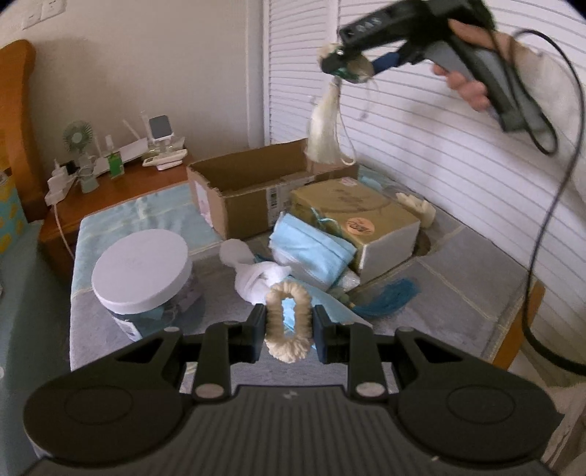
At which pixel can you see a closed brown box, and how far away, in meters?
(355,216), 0.285 meters

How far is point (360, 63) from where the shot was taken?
219 mm

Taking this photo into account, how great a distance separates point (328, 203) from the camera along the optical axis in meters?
0.31

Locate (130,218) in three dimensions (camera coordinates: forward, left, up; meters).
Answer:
(0.397, 0.263, 0.046)

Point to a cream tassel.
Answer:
(324, 125)

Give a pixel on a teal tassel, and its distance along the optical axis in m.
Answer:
[385, 297], 0.270 m

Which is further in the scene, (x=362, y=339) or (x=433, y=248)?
(x=433, y=248)

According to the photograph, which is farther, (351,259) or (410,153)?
(410,153)

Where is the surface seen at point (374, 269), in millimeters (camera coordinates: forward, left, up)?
(283, -91, -25)

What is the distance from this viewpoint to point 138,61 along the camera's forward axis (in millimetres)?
666

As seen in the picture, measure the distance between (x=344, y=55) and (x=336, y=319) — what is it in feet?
0.78

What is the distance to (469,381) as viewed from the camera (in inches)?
2.16

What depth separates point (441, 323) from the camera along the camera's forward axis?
244 millimetres

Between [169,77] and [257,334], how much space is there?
99.6cm

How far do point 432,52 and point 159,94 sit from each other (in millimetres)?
912

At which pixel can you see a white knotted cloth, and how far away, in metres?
[256,271], 0.260 metres

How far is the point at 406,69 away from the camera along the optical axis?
0.39 m

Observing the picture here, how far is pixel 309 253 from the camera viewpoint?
0.26m

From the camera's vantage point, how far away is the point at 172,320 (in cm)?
23.5

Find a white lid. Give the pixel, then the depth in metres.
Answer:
(141, 271), 0.208 metres

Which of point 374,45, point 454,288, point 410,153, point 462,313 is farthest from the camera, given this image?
point 410,153

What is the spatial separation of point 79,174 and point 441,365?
86.4 cm

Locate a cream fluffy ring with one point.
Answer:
(288,322)
